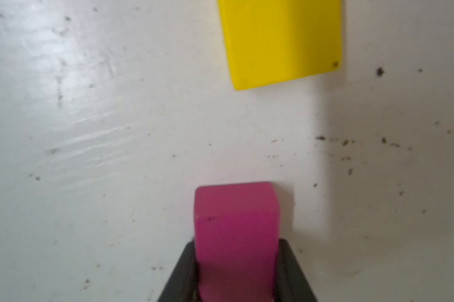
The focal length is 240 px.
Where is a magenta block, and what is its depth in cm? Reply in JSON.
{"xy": [235, 210], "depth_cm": 7.9}
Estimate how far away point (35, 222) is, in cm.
8.7
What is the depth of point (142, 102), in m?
0.078
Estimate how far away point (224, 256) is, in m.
0.082
